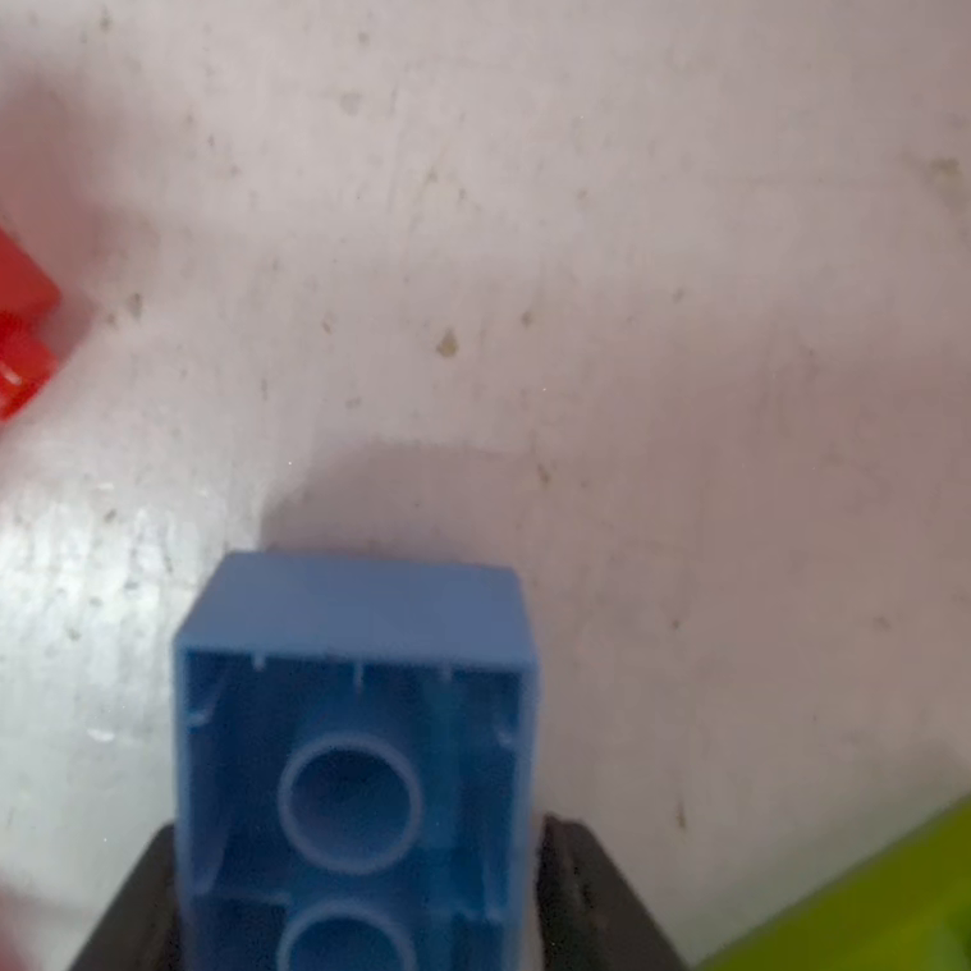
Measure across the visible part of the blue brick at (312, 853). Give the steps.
Actual span: about 3.0 cm
Endpoints: (178, 853), (528, 853)
Apparent span = 528 - 178 = 350 px
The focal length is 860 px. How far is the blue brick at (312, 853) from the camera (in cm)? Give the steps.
Distance = focal length * actual span / apparent span = 860 * 3.0 / 350 = 7.4 cm
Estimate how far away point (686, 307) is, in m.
0.089
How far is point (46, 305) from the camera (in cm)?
9.1
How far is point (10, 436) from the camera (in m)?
0.098
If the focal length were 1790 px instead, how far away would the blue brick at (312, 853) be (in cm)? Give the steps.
Distance = focal length * actual span / apparent span = 1790 * 3.0 / 350 = 15.3 cm
